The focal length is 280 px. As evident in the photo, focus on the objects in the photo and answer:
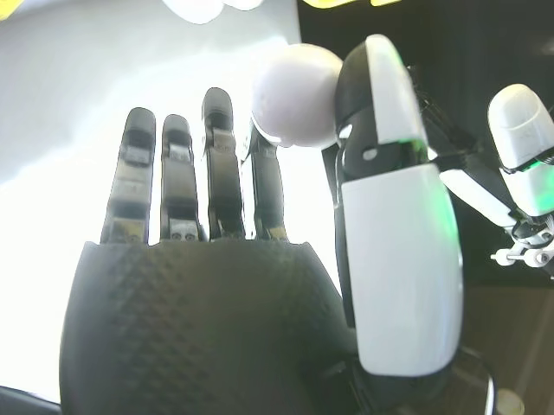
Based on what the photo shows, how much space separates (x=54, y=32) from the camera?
10.18 inches

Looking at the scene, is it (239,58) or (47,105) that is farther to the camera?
(239,58)

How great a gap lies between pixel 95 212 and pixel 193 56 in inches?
8.81

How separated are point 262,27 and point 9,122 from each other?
1.065 feet

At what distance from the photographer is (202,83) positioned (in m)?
0.349

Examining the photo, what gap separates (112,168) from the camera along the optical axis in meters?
0.312

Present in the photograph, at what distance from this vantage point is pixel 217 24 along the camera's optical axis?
346 millimetres

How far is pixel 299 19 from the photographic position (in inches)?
15.95

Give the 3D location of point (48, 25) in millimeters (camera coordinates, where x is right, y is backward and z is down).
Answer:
(-229, -255, -197)

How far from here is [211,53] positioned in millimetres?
349

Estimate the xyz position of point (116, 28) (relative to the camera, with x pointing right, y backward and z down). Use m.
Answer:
(-0.177, -0.287, -0.214)

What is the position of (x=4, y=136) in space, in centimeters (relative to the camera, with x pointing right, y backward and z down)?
(-27.1, -25.5, -8.6)

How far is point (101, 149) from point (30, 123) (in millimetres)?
68

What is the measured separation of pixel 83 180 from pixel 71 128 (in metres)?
0.056

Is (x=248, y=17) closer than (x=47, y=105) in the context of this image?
No

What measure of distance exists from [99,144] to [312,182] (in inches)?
12.23

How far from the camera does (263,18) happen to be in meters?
0.376

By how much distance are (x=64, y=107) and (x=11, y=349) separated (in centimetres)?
28.1

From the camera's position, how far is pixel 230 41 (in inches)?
14.12

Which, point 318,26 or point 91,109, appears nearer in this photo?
point 91,109

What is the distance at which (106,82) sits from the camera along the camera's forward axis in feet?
0.965
